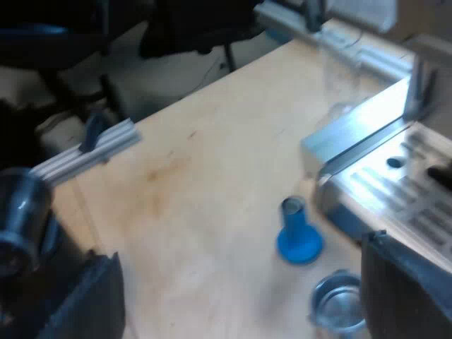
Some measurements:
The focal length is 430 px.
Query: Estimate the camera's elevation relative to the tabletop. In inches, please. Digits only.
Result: 15.7
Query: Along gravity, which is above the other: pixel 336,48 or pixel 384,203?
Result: pixel 336,48
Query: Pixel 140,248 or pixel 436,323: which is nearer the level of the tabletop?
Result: pixel 140,248
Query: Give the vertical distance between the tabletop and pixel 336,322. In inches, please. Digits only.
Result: 1.0
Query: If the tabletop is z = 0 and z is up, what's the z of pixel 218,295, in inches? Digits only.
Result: 0.0
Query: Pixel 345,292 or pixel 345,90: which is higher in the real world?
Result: pixel 345,90
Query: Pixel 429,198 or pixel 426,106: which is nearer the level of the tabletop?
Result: pixel 429,198
